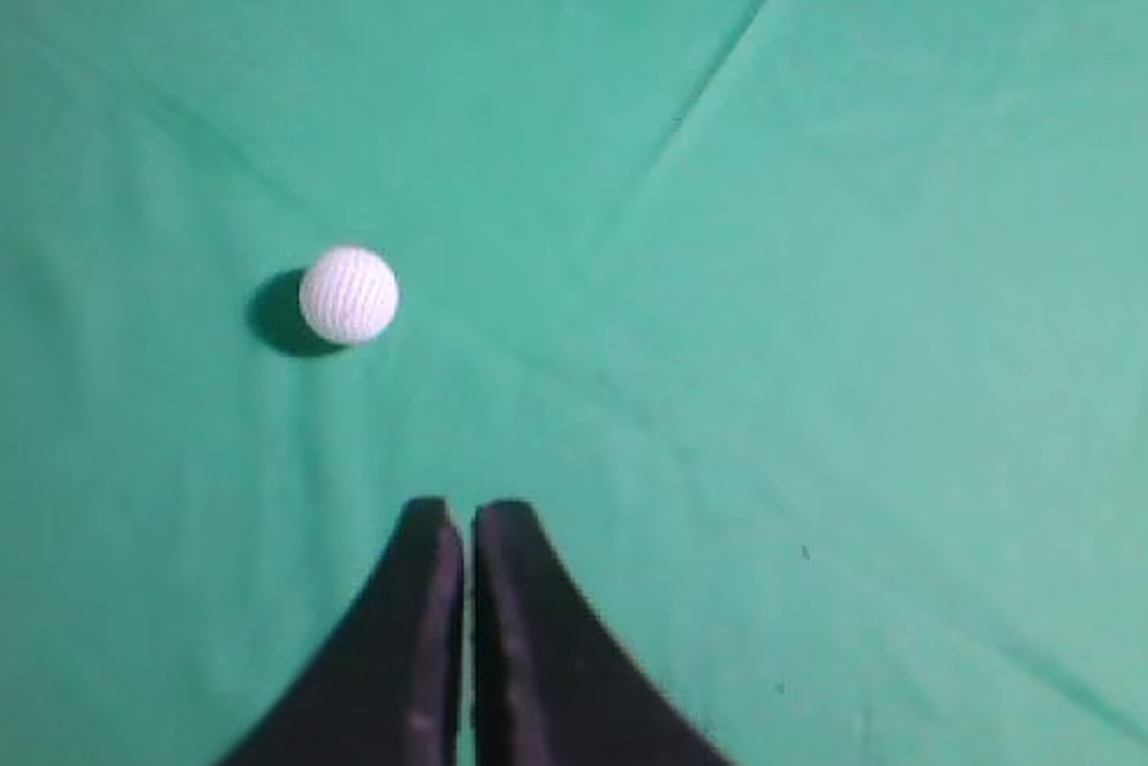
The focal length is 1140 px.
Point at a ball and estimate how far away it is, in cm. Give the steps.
Position in the image: (349, 291)
Endpoints: (300, 295), (397, 295)
Size in the image = 397 - 300 = 97 px
Physical size ≈ 4.0 cm
Depth = focal length * physical size / size in the image = 1140 * 4.0 / 97 = 47.0 cm
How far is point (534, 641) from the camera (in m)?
0.087
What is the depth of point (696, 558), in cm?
45.6
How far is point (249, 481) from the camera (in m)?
0.468
